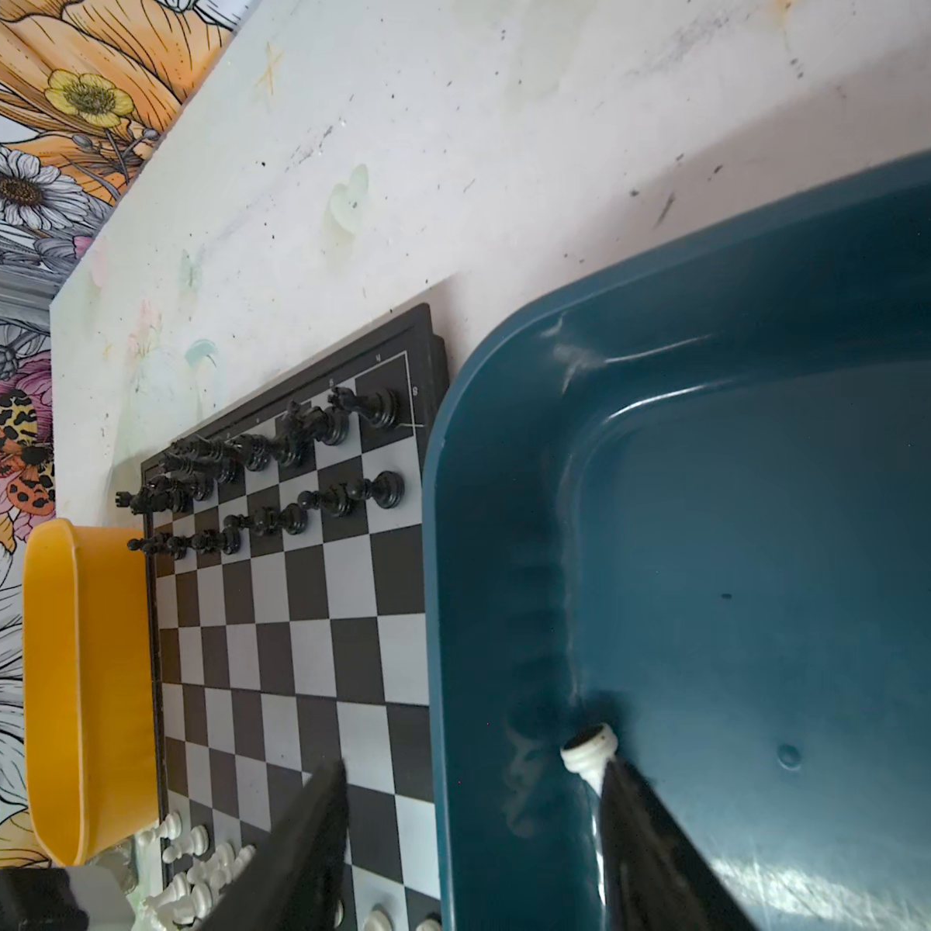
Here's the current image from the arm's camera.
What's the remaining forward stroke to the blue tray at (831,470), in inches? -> 3 inches
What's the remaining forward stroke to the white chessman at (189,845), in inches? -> 6 inches
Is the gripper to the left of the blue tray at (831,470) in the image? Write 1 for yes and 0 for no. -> 1
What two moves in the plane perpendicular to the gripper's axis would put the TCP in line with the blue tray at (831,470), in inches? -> right by 4 inches; up by 1 inch
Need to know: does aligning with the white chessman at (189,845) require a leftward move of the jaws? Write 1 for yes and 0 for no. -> 1
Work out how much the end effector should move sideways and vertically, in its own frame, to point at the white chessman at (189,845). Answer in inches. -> left by 7 inches; down by 10 inches
